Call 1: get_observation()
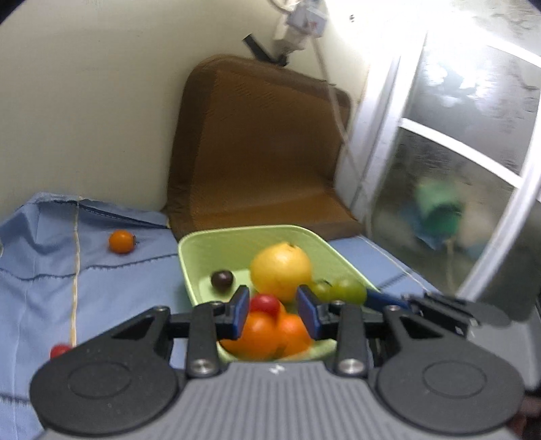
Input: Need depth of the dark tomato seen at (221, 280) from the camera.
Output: About 25.2 centimeters.
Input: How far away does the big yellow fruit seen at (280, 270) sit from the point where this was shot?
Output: About 23.3 centimeters.
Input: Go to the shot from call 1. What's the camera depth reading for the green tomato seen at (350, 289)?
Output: About 18.3 centimeters.
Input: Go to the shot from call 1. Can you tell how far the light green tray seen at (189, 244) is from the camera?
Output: About 24.9 centimeters.
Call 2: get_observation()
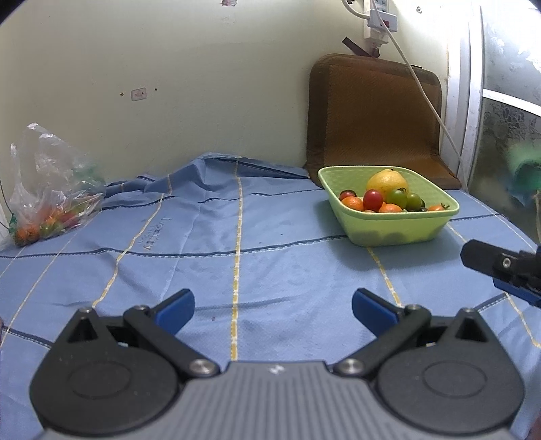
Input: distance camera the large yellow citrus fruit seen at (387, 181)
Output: About 31.9 centimeters.
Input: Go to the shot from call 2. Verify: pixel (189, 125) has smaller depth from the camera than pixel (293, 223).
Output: No.
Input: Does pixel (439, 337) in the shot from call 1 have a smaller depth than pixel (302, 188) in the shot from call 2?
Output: Yes.
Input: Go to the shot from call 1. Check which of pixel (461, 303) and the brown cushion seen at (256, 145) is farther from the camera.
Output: The brown cushion seen at (256, 145).
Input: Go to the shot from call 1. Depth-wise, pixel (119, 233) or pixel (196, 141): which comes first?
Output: Pixel (119, 233).
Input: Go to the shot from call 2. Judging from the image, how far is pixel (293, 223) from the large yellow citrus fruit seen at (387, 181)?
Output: About 14.4 centimeters.
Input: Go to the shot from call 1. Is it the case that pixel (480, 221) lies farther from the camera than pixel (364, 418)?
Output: Yes.
